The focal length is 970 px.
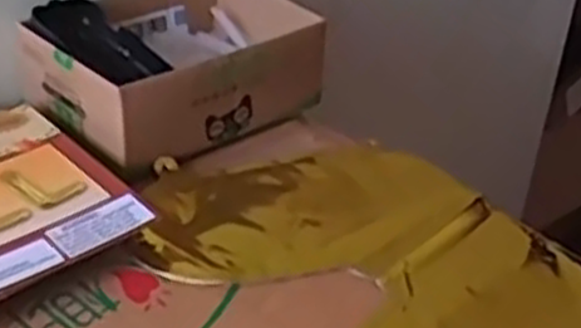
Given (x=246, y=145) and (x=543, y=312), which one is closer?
(x=543, y=312)

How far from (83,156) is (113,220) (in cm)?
7.3

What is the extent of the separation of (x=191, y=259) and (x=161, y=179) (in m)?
0.08

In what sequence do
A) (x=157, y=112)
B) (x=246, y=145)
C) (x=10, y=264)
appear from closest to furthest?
1. (x=10, y=264)
2. (x=157, y=112)
3. (x=246, y=145)

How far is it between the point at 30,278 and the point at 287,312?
0.475ft

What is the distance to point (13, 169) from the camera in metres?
0.61

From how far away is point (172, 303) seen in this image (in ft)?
1.82

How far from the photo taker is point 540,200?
2.14 meters

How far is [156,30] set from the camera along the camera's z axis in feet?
2.49

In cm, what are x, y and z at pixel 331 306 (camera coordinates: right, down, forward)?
(2.4, 8.2, 56.2)

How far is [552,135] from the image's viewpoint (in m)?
1.99

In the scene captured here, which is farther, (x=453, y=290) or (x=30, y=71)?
(x=30, y=71)

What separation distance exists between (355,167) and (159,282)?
18.0cm

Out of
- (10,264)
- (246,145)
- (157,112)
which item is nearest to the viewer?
(10,264)

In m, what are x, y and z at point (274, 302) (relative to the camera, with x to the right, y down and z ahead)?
(-0.010, 0.081, 0.567)

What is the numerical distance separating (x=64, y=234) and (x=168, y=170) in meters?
0.11

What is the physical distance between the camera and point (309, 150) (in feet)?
2.31

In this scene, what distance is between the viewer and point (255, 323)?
549 millimetres

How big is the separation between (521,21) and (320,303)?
4.833 ft

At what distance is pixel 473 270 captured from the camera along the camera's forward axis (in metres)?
0.57

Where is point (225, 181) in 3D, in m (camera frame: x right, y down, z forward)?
(-0.044, 0.012, 0.662)

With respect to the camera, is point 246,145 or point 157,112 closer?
point 157,112

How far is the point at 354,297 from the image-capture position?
22.29 inches
